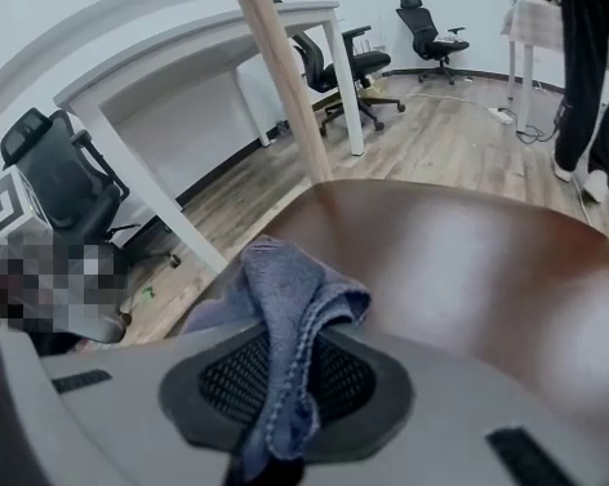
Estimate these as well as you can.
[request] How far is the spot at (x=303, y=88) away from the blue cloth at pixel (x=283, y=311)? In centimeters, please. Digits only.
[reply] 19
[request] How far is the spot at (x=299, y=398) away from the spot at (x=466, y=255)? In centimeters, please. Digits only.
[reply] 14
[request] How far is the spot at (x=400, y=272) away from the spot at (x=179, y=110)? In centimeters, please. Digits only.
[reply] 154
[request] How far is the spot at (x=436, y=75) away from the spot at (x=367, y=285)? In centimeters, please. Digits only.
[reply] 322
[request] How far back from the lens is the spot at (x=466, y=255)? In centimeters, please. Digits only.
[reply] 11
